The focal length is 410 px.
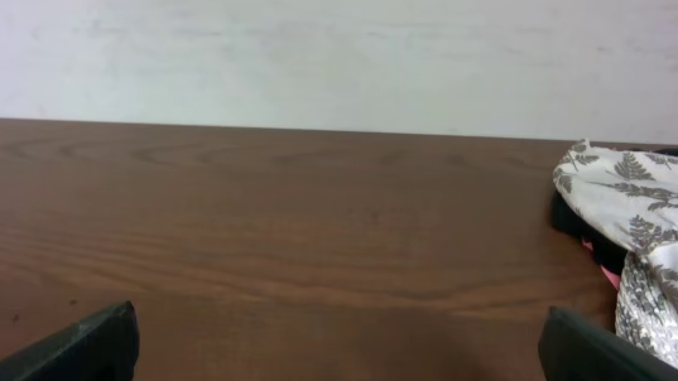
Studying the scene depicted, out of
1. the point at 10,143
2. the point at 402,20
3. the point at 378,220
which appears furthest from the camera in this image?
the point at 10,143

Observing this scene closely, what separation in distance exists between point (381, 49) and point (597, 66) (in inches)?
11.25

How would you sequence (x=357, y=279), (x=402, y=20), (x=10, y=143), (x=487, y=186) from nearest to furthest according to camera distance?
(x=357, y=279)
(x=487, y=186)
(x=402, y=20)
(x=10, y=143)

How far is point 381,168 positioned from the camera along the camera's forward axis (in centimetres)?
52.7

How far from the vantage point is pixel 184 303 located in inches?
12.88

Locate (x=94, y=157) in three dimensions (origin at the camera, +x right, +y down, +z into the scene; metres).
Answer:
(-0.334, -0.046, 0.555)

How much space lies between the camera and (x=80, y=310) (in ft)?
1.048

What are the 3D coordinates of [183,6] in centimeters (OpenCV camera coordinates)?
(-21.4, -25.4, 56.0)

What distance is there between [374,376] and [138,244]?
10.19 inches

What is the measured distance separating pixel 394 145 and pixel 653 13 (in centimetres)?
35.5

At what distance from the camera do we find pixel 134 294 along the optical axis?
1.100 feet

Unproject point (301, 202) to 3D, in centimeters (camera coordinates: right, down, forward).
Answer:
(-4.2, 1.3, 45.5)

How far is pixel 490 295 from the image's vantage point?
13.13 inches

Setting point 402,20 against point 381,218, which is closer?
point 381,218

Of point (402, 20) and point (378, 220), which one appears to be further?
point (402, 20)

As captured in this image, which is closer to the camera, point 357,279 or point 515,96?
point 357,279

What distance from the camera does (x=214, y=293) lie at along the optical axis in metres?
0.337

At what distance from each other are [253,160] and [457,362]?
0.366 metres

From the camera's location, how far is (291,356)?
285mm

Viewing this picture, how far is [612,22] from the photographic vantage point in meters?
0.507

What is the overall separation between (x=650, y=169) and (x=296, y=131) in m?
0.449

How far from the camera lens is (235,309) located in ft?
1.055

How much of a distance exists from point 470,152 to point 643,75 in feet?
0.799
